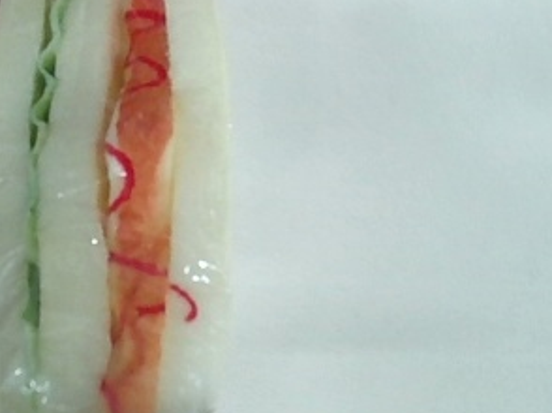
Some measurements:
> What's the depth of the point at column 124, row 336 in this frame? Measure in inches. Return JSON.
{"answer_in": 4.9}
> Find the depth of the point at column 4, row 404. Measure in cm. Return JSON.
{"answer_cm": 12.1}
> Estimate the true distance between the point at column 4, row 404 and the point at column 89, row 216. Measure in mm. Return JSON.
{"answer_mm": 34}
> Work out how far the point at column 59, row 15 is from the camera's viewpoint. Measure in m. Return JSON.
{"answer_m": 0.142}
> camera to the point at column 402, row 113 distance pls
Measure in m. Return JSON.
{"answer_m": 0.307}
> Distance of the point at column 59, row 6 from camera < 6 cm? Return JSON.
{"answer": false}
